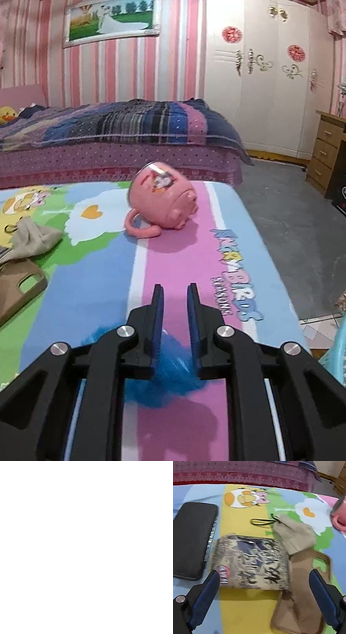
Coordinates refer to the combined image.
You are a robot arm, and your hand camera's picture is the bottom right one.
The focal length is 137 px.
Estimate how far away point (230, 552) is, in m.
0.175
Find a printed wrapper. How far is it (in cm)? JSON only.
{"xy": [251, 561], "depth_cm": 17.5}
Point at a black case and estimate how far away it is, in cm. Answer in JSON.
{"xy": [187, 540], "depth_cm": 18.4}
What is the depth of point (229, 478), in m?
0.908
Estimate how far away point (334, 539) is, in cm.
28.0
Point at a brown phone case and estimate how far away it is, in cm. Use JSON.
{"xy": [304, 595], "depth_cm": 17.7}
